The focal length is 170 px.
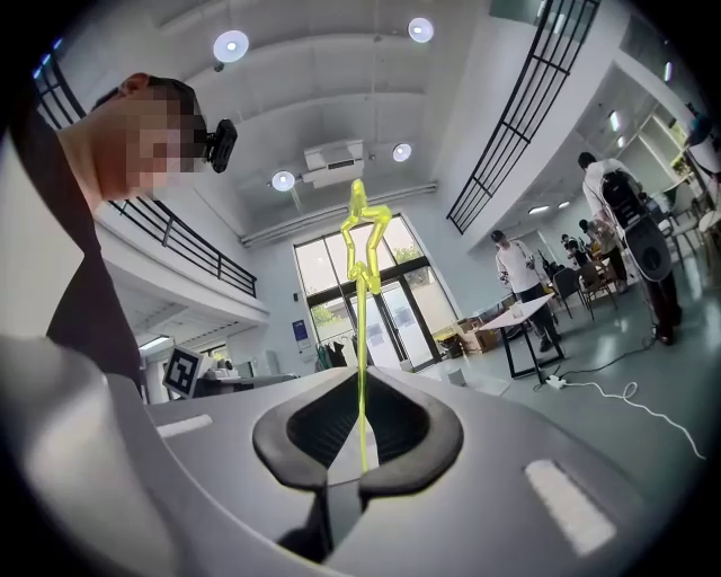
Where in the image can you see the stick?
(362,337)

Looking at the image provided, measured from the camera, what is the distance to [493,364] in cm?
212.0

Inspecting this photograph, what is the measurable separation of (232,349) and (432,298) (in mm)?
5203

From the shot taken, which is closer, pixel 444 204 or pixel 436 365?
pixel 436 365

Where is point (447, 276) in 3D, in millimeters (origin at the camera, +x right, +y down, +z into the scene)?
(2155, -171, 4119)

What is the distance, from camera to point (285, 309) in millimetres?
3793

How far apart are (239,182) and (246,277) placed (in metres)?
2.500

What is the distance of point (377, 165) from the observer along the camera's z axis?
4681 mm

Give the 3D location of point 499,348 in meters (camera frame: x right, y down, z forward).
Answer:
(2.533, 1.224, 2.572)

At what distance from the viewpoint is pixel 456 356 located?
3.454 meters

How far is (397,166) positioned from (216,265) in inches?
224.84

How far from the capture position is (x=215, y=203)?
286.9 centimetres

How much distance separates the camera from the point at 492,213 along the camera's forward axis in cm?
310.1

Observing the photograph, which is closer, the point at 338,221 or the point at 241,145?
the point at 241,145

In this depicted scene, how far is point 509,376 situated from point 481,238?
10.919 ft

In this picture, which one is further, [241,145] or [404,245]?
[404,245]

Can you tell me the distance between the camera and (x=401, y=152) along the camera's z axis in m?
3.605

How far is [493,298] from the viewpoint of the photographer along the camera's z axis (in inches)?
152.76
